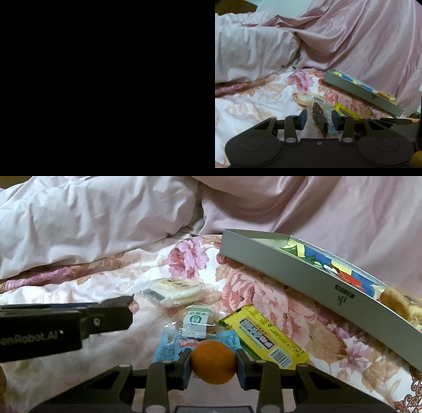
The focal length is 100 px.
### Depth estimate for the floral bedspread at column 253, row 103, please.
The depth is 17.7 cm.

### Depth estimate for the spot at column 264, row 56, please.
The depth is 24.3 cm.

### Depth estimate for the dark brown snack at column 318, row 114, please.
The depth is 14.0 cm.

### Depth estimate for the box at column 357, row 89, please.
The depth is 30.0 cm.

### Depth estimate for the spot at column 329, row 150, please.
The depth is 5.1 cm.

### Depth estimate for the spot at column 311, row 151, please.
The depth is 4.9 cm.

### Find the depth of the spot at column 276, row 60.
The camera is 29.9 cm from the spot at column 276, row 60.

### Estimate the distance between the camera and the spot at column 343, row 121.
Somewhere near 10.4 cm.

